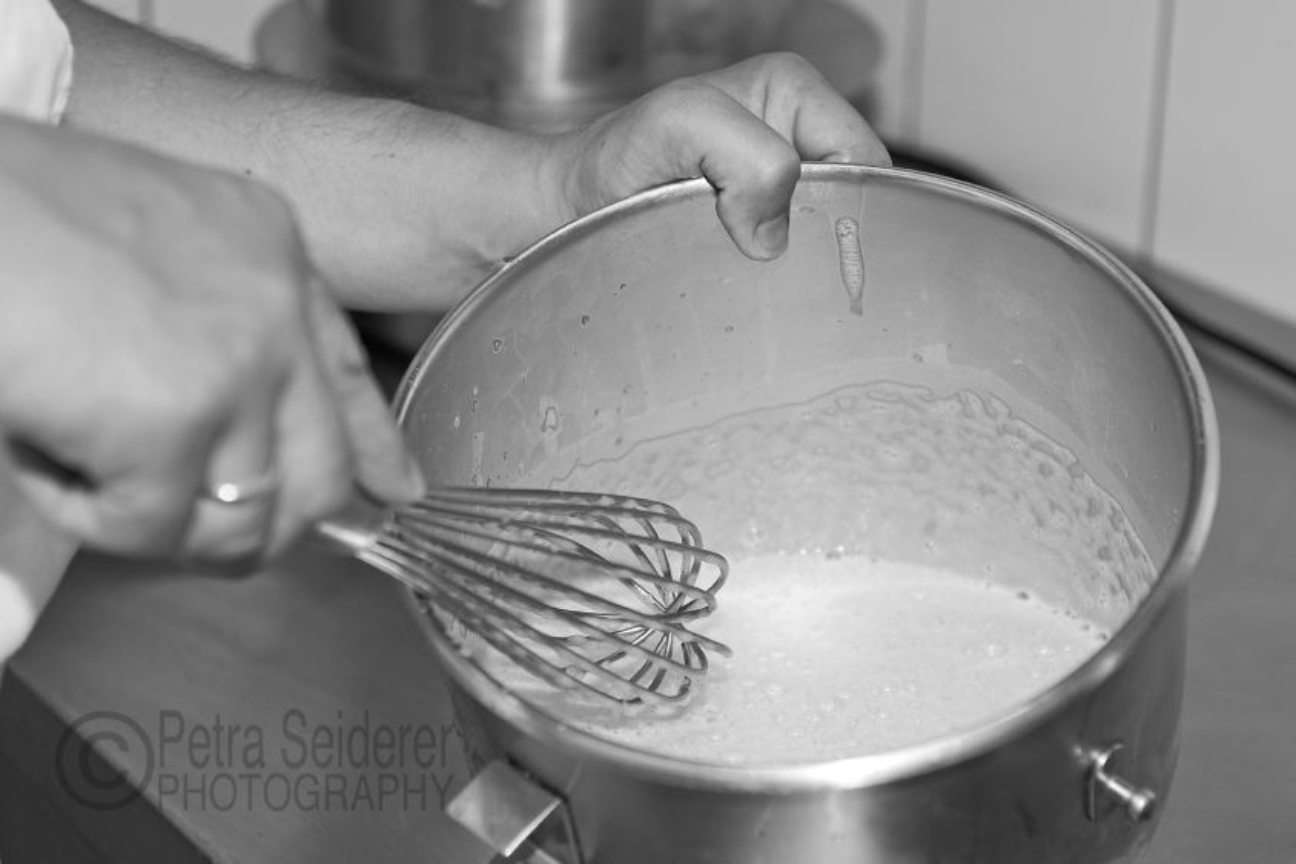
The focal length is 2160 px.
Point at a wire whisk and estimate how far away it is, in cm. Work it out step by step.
Pixel: (555, 583)
Endpoints: (321, 522), (727, 648)
Apparent span = √((727 − 321)² + (648 − 522)²) = 425 px
Actual span ≈ 14.4 cm
Depth = focal length × actual span / apparent span = 2160 × 14.4 / 425 = 73.2 cm
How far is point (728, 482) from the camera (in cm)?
87.5
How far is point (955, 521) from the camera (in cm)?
86.3
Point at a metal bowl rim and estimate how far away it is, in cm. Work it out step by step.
Pixel: (935, 746)
Endpoints: (426, 629), (1218, 451)
Apparent span = √((1218 − 426)² + (629 − 451)²) = 812 px
Actual span ≈ 22.8 cm
Depth = focal length × actual span / apparent span = 2160 × 22.8 / 812 = 60.7 cm
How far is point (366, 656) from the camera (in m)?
0.900
